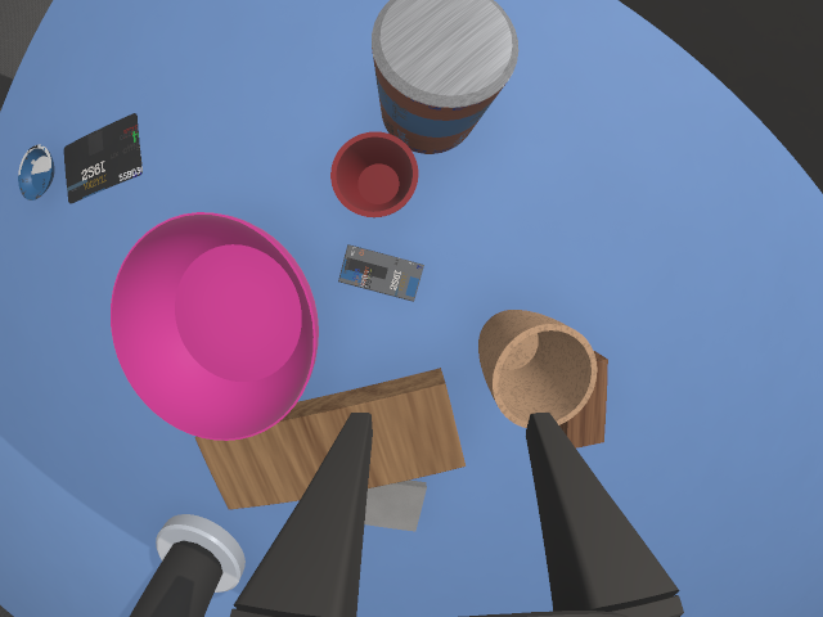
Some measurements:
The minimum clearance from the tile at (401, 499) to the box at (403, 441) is 0.8 centimeters.
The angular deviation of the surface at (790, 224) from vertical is 90°.
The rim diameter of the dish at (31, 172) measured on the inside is 4.4 centimeters.
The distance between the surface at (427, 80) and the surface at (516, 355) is 20.8 centimeters.
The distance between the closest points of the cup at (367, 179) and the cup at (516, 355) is 9.2 centimeters.
